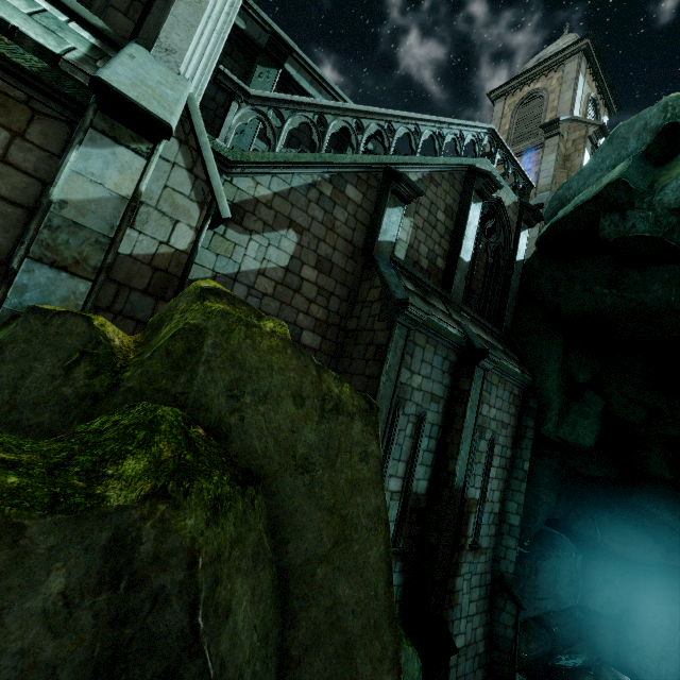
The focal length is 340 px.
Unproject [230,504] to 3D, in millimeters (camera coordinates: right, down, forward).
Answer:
(-556, 830, 1719)

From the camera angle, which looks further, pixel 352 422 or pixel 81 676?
pixel 352 422

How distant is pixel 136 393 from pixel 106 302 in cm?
308

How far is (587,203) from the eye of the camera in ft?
29.0

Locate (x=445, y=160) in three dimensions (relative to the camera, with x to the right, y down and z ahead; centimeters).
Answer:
(309, -523, 993)

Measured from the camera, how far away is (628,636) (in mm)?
13672

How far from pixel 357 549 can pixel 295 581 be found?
0.52 metres

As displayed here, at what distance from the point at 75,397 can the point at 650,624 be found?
20596 millimetres

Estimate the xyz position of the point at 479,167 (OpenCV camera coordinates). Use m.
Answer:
(4.56, -5.63, 11.09)

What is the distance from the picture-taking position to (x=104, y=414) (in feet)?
6.42

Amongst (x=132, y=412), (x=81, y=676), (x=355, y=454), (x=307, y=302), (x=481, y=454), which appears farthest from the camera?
(x=481, y=454)

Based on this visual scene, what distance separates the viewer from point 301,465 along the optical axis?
7.80 feet

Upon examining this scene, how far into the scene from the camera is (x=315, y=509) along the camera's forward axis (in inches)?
90.9

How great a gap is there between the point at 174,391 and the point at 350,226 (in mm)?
6674

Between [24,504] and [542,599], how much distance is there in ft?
59.9

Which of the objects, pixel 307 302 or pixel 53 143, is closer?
pixel 53 143

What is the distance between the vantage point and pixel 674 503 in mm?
12508

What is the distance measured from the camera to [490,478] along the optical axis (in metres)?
10.0

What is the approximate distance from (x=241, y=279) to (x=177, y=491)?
17.6 feet

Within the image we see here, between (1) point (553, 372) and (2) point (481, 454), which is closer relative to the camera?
(2) point (481, 454)

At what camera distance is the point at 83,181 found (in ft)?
11.7

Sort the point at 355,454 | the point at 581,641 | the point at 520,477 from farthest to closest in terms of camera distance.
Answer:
the point at 581,641, the point at 520,477, the point at 355,454

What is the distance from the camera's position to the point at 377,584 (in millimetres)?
2389
